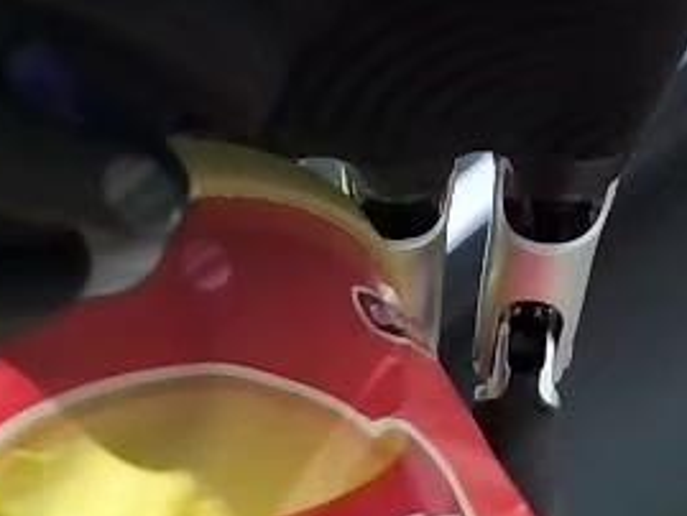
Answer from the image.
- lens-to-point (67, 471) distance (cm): 7.2
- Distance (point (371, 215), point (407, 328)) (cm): 2.5
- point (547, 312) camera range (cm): 12.4
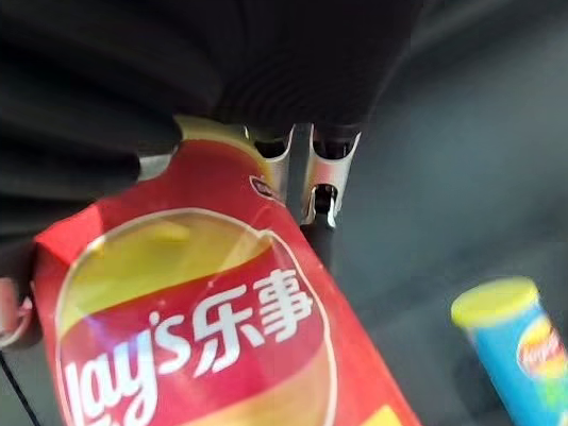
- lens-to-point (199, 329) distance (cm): 6.6
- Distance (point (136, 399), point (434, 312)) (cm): 46.4
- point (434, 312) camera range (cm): 45.2
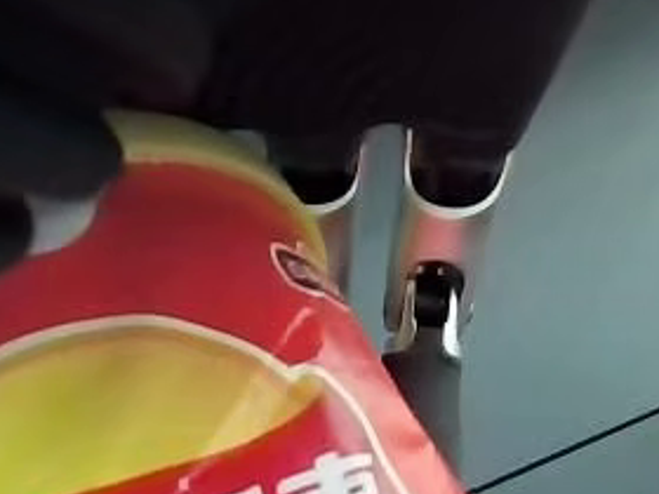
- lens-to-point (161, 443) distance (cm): 6.7
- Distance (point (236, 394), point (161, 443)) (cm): 0.9
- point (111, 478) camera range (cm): 6.6
